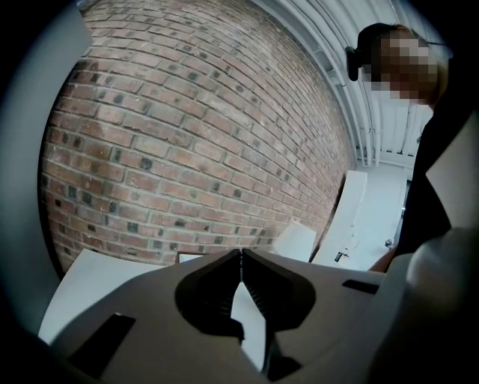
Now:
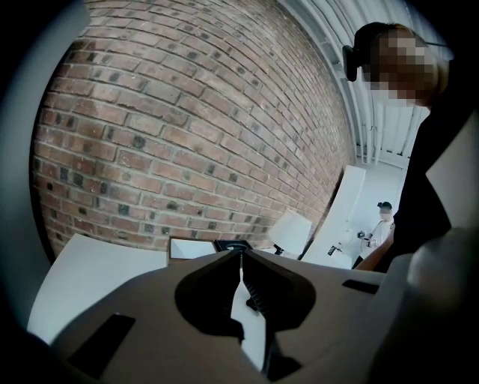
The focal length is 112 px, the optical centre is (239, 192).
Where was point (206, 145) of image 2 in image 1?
[210, 165]
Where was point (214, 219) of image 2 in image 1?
[220, 234]
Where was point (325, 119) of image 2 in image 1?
[323, 128]
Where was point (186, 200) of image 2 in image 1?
[193, 217]
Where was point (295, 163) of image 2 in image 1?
[296, 175]
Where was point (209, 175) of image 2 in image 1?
[214, 193]
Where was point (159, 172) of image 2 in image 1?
[166, 191]
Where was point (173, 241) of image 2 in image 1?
[181, 255]
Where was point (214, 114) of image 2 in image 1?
[217, 134]
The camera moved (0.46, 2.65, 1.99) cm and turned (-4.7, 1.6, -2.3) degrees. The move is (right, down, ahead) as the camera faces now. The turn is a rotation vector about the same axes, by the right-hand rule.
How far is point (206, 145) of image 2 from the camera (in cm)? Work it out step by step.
Match in image 1: (210, 165)
Lens distortion: small
Corrected for the turn = (210, 165) rotated by (4.7, -1.6, 2.3) degrees = (207, 154)
Parallax in y = 154 − 145 = 9 px, too small to triangulate
Depth ≈ 38.1 cm
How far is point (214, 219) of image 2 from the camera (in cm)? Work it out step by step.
Match in image 1: (220, 234)
Lens distortion: small
Corrected for the turn = (220, 234) rotated by (4.7, -1.6, 2.3) degrees = (216, 223)
Parallax in y = 223 − 219 = 4 px, too small to triangulate
Depth ≈ 50.0 cm
